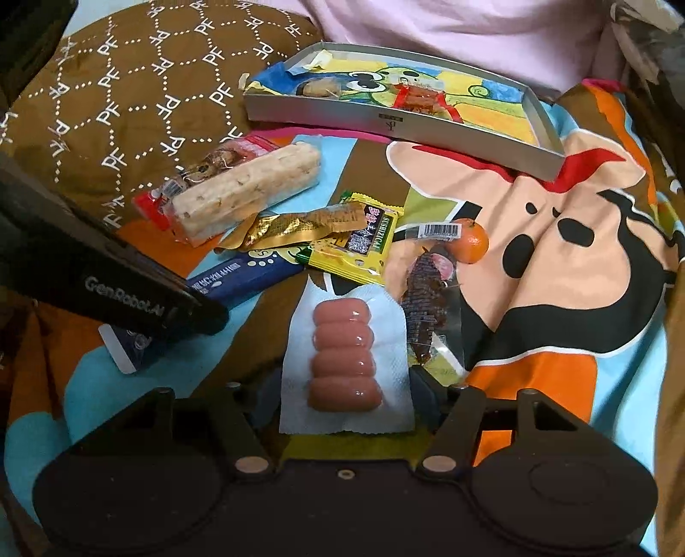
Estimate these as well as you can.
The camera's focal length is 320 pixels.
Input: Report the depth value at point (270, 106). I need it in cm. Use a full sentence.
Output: Point (270, 106) sits 29.0 centimeters from the camera.
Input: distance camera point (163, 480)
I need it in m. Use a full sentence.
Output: The range from the camera to point (163, 480) is 0.045 meters.
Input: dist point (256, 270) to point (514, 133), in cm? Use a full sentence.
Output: The straight-line distance between point (256, 270) and point (514, 133) is 34.5 centimeters.
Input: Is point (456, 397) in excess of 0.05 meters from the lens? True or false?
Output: True
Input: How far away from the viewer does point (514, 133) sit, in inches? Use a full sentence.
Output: From where the picture was taken, point (514, 133) is about 12.5 inches away.
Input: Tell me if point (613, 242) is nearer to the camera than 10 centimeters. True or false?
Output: False
